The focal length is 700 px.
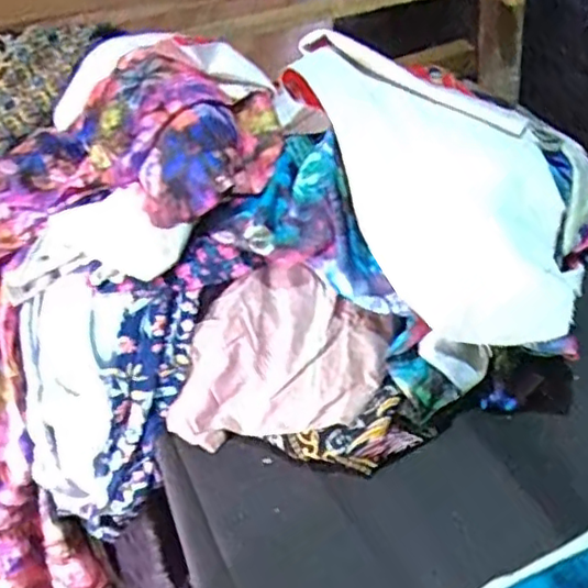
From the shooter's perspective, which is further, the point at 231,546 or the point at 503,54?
the point at 503,54

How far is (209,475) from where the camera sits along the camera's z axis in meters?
0.527

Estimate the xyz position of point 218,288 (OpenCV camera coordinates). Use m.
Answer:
(-0.060, -0.004, 0.556)

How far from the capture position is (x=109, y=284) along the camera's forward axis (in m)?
0.555

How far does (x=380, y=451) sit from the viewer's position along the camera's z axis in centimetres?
50.0

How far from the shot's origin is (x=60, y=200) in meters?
0.596

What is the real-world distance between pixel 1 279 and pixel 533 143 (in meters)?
0.470

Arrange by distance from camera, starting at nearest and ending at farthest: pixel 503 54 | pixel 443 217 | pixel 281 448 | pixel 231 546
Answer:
pixel 231 546, pixel 281 448, pixel 443 217, pixel 503 54

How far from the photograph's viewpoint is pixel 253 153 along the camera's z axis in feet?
1.927

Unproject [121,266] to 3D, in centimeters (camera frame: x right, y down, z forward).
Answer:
(-13.5, -2.2, 55.0)

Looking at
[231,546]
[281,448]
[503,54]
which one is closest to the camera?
[231,546]

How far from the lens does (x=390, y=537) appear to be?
1.585 feet

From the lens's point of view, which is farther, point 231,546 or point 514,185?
point 514,185

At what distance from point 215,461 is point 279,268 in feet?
0.512

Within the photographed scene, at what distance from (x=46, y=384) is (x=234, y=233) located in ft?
0.671

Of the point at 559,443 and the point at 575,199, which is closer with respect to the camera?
the point at 559,443

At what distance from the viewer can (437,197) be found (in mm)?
609

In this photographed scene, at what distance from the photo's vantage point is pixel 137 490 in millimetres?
594

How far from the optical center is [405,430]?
511 millimetres

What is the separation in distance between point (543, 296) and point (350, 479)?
19.7 centimetres

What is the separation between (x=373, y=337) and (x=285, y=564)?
6.95 inches

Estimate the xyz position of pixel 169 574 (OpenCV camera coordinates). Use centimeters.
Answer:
(-13.3, 30.0, 75.4)

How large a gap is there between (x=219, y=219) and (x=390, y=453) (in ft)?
0.748
